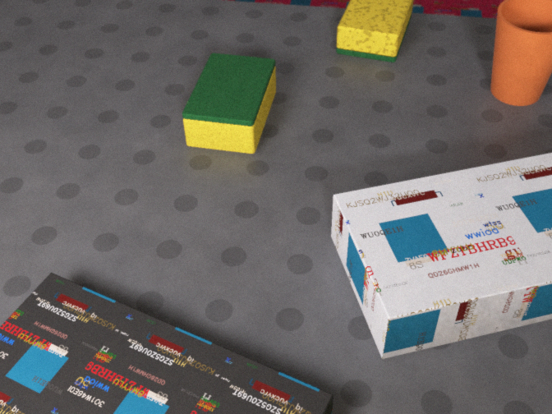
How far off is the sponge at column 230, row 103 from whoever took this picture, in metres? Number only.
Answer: 0.603
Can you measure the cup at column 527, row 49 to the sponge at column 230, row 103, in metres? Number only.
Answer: 0.265
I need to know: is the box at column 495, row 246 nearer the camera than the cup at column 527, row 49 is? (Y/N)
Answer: Y
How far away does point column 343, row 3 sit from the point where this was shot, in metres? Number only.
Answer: 2.191
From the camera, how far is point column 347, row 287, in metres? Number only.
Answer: 0.505
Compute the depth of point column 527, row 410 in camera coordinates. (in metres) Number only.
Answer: 0.433
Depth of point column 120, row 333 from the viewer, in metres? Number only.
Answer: 0.452
